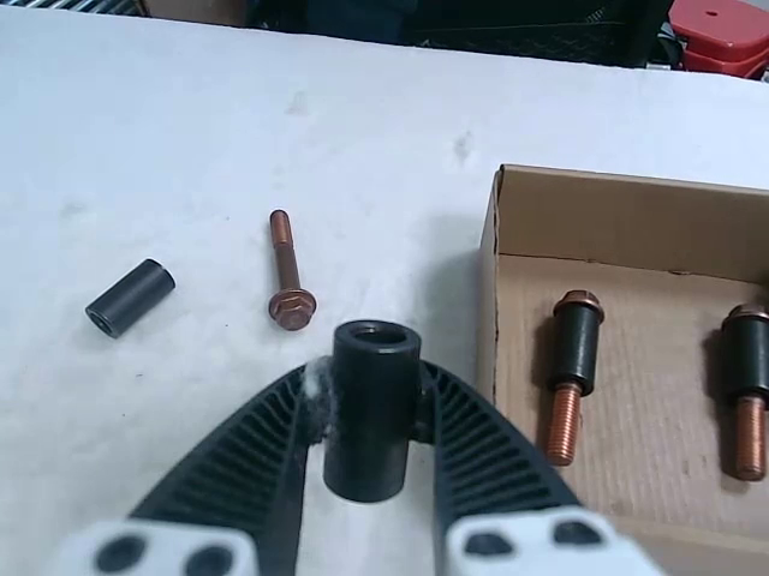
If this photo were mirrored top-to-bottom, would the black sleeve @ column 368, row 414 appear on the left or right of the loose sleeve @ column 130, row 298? right
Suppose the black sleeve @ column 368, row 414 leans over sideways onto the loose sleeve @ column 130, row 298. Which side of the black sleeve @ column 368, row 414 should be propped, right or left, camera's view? left
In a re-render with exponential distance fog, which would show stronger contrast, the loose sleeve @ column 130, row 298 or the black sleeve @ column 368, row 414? the black sleeve
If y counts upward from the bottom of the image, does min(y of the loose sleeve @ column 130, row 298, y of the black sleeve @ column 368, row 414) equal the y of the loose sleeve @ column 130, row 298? no
